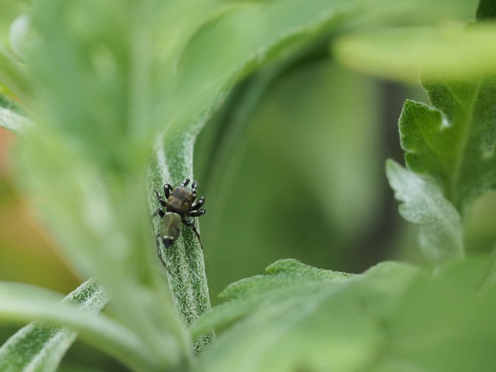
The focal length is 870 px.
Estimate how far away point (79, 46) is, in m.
0.045
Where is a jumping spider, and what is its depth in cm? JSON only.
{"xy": [178, 211], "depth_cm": 8.1}
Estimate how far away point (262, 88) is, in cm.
9.1
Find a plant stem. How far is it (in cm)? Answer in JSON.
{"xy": [186, 243], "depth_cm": 6.6}
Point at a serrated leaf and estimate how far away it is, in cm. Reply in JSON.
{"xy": [427, 212], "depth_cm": 6.1}
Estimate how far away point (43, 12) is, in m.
0.045
